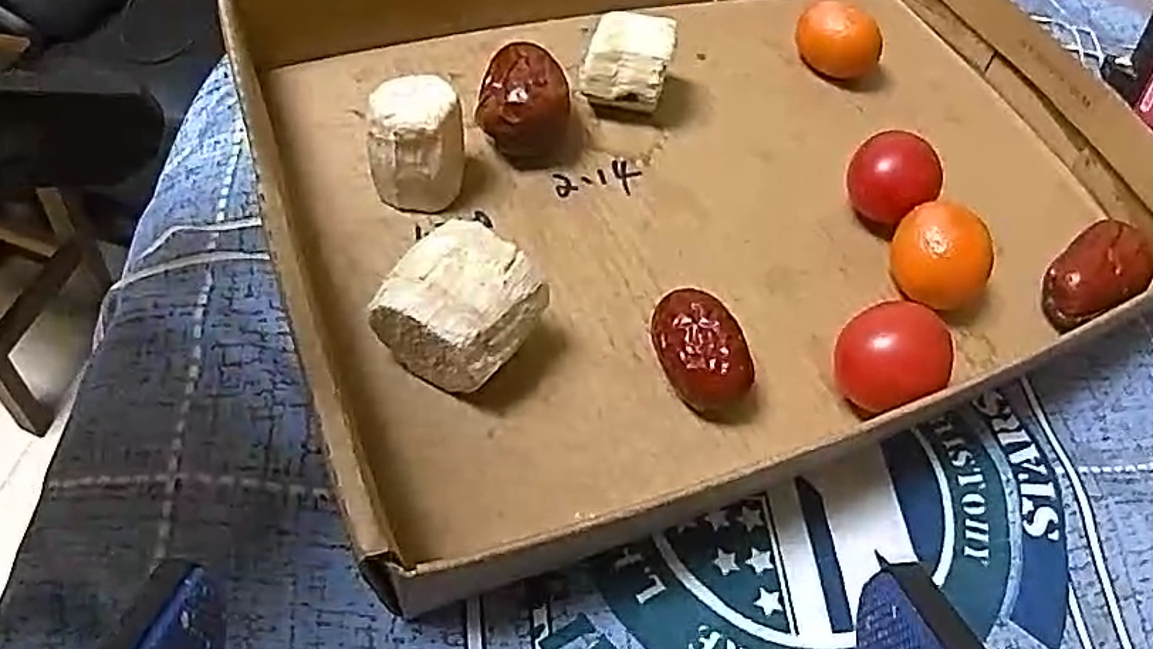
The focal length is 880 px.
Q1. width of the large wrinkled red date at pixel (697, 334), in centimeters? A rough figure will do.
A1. 2 centimeters

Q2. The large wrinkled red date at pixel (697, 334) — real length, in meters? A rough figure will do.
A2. 0.03 meters

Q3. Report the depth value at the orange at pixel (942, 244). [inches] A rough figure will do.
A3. 9 inches

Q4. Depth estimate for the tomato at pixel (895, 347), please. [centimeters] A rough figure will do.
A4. 21 centimeters

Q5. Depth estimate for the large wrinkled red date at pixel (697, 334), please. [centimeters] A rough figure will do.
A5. 21 centimeters

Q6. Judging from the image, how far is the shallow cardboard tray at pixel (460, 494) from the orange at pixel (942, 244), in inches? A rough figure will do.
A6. 6 inches

